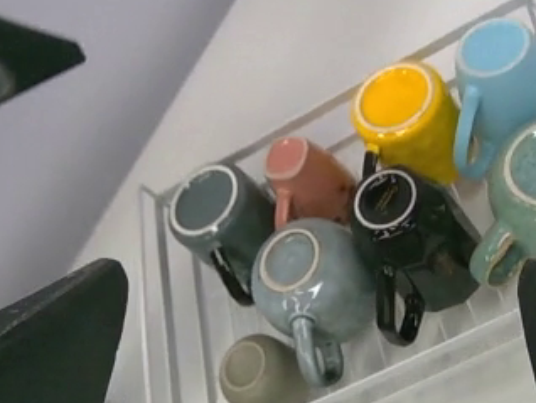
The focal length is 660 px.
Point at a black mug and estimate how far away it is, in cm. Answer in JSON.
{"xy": [413, 235], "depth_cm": 45.5}
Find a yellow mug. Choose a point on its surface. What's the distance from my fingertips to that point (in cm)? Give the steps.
Where the fingertips would meet: at (320, 272), depth: about 14.9 cm
Yellow mug: at (407, 110), depth: about 53.2 cm
Forward = object depth - fingertip depth = 53.2 - 14.9 = 38.3 cm
Right of the fingertips: about 6.0 cm
Down from the fingertips: about -7.8 cm
Straight-line distance = sqrt(forward^2 + right^2 + down^2) = sqrt(38.3^2 + 6.0^2 + (-7.8)^2) = 39.5 cm
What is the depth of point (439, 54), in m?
0.726
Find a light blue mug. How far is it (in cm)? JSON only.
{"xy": [511, 88], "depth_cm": 49.8}
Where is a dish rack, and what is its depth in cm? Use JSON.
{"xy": [192, 321], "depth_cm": 68.9}
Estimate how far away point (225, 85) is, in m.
0.865
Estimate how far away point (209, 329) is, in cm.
67.4
